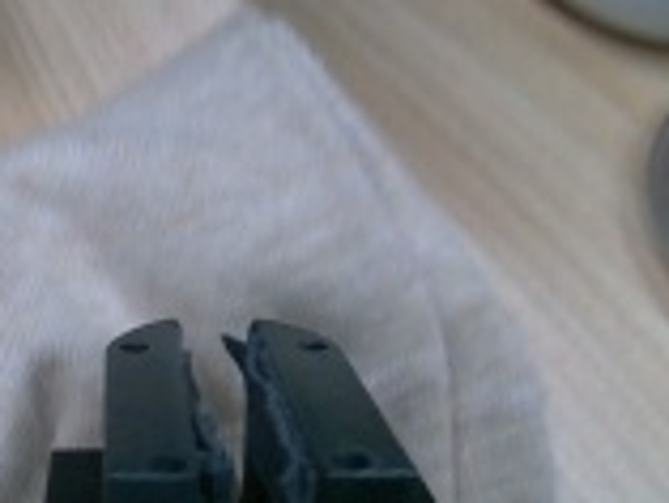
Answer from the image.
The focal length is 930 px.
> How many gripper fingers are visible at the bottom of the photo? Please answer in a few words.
Two gripper fingers.
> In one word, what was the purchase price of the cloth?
Unknown
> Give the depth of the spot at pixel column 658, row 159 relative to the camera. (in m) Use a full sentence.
From where the picture was taken, the spot at pixel column 658, row 159 is about 0.169 meters away.
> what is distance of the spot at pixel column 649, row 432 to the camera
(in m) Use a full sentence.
As far as I can tell, the spot at pixel column 649, row 432 is 0.144 meters from the camera.
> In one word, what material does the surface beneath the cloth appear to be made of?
Wood
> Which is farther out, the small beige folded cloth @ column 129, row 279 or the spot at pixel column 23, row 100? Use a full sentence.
Ranking the small beige folded cloth @ column 129, row 279 and the spot at pixel column 23, row 100 by depth, the farther comes out as the spot at pixel column 23, row 100.
